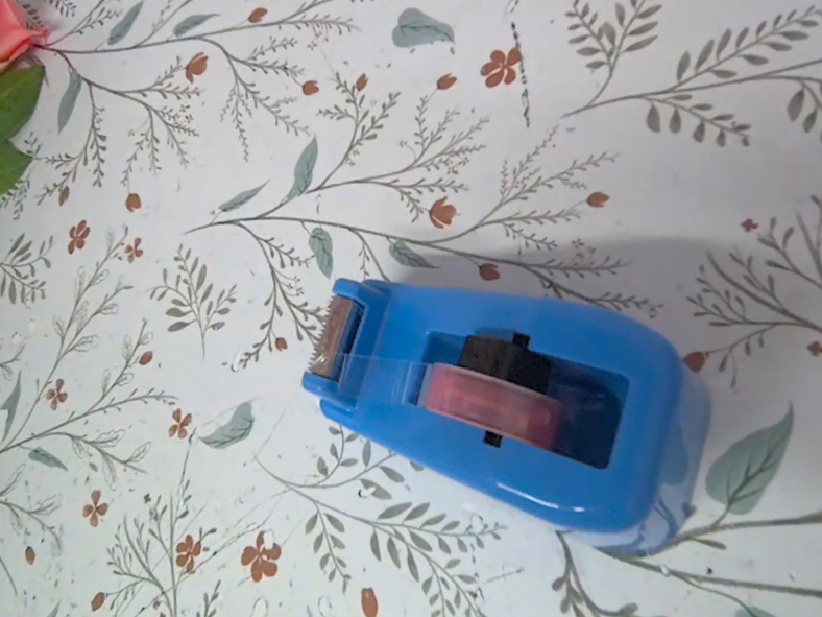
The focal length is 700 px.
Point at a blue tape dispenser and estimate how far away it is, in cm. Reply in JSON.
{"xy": [536, 399], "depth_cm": 18.3}
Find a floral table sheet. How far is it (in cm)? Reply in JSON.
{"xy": [772, 12], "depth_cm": 23.8}
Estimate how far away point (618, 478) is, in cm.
17.1
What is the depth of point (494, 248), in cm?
26.0
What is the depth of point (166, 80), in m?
0.381
